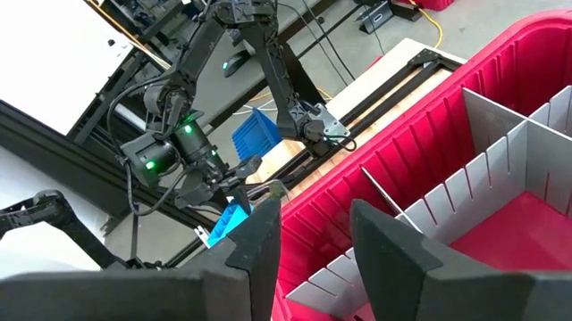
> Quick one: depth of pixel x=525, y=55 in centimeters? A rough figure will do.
It's about 41 centimetres away.
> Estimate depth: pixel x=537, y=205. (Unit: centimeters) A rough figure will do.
Close to 45 centimetres.
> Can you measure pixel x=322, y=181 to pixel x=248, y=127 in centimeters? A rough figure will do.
About 109 centimetres, straight-line.
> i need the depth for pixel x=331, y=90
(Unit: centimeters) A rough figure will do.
222 centimetres from the camera.
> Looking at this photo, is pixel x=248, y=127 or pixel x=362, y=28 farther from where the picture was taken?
Pixel x=362, y=28 is further.
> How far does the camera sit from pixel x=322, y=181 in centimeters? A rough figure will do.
Close to 46 centimetres.
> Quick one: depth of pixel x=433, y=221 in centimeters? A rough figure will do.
It's 41 centimetres away.
